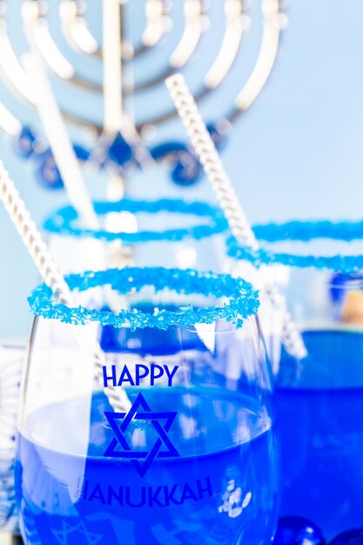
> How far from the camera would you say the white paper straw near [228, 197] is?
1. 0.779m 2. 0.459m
2
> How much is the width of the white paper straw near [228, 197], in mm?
6mm
